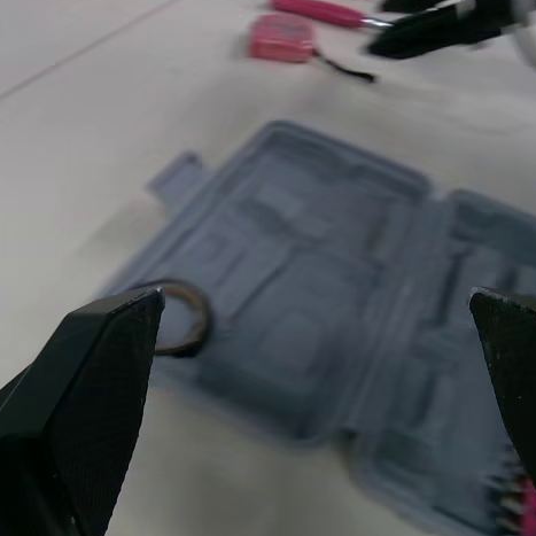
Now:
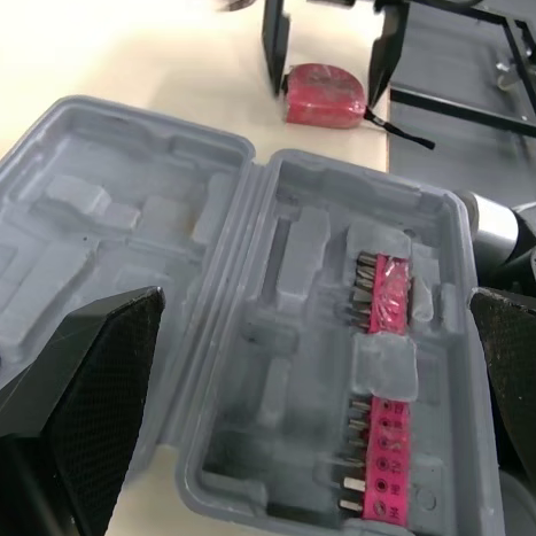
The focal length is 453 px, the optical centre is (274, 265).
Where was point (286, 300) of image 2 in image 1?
[456, 325]
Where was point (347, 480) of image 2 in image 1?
[504, 500]
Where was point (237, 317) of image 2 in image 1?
[411, 331]
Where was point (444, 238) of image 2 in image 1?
out of view
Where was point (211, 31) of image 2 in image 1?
[391, 73]
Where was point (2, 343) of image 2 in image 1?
[217, 313]
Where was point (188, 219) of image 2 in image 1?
[369, 239]
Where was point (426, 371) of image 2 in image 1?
out of view
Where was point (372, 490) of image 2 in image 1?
[532, 516]
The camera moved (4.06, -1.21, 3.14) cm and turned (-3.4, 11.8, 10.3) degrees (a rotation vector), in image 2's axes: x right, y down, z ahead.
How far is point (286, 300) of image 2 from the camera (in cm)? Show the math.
Match in image 1: (456, 325)
Lens distortion: small
Without the rotation = (456, 325) rotated by (3.4, -11.8, -10.3) degrees = (359, 272)
Parallax in x = 359 - 286 = 73 px
Pixels from centre = 359 - 274 = 85 px
Depth = (focal length * move right - pixels from centre * move ahead) / parallax = (453 * 4.06 - 85 * 3.14) / 73 = (1839.18 - 266.9) / 73 = 1572.28 / 73 = 21.5 cm
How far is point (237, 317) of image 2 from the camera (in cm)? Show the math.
Match in image 1: (411, 331)
Lens distortion: small
Without the rotation = (411, 331) rotated by (3.4, -11.8, -10.3) degrees = (320, 285)
Parallax in x = 320 - 237 = 83 px
Pixels from centre = 320 - 274 = 46 px
Depth = (focal length * move right - pixels from centre * move ahead) / parallax = (453 * 4.06 - 46 * 3.14) / 83 = (1839.18 - 144.44) / 83 = 1694.74 / 83 = 20.4 cm
